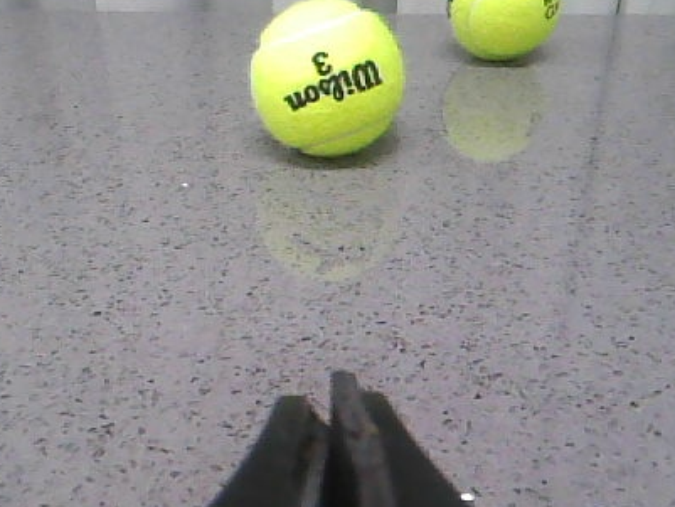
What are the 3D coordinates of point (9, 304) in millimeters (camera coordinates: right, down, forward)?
(-108, 17, 272)

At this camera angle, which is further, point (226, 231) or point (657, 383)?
point (226, 231)

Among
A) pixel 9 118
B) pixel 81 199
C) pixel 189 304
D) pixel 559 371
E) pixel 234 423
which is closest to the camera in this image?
pixel 234 423

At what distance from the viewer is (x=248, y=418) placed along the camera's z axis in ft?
0.723

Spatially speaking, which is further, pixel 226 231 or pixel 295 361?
pixel 226 231

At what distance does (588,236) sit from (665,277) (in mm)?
35

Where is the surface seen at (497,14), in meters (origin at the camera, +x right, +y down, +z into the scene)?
(0.092, -0.138, 0.480)

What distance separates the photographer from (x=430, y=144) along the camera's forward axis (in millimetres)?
397

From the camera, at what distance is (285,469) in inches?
3.81

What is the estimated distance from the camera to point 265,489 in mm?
92

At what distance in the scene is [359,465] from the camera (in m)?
0.096

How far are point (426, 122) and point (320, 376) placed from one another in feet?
0.717

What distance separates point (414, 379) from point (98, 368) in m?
0.092

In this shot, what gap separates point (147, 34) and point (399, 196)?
1.044 ft

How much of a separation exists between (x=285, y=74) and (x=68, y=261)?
121 millimetres

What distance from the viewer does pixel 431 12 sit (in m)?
0.632

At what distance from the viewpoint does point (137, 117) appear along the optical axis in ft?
1.422

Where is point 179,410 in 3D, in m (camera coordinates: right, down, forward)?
(-0.043, 0.042, 0.223)

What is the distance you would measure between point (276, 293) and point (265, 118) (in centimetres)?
11.7

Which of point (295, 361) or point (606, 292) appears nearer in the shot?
point (295, 361)

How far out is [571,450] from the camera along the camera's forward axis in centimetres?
20.9

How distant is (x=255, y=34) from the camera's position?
586 mm

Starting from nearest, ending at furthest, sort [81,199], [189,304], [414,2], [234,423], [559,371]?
1. [234,423]
2. [559,371]
3. [189,304]
4. [81,199]
5. [414,2]
